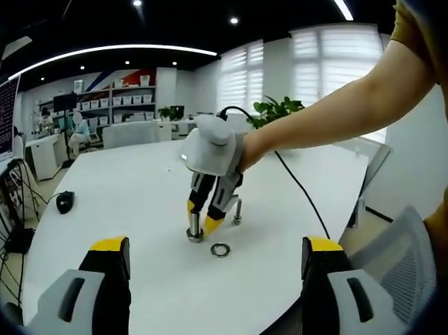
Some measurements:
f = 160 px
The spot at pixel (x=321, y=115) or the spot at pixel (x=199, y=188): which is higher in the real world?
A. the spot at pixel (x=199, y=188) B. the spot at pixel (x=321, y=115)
B.
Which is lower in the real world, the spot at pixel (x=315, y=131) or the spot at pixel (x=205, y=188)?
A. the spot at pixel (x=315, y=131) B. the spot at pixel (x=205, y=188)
B.
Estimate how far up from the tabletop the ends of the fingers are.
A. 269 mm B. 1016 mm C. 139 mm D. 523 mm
C.
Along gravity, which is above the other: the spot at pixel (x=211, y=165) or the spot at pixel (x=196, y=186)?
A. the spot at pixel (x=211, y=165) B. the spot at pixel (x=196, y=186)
A.
